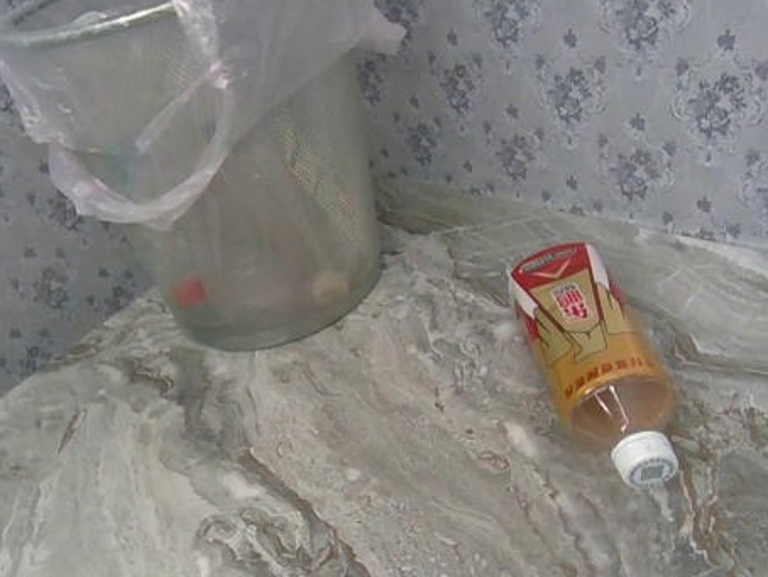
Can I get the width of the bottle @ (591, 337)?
0.062 meters
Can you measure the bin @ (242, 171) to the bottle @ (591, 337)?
0.251 meters
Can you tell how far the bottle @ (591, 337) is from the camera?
0.397 meters
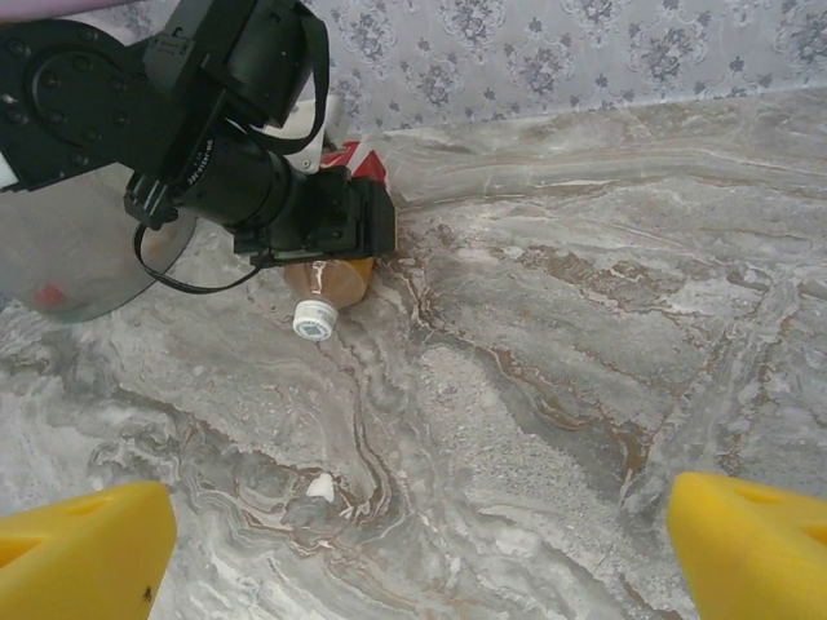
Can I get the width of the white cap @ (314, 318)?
0.032 meters
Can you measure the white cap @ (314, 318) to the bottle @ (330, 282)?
0.032 meters
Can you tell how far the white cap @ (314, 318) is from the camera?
0.382 meters
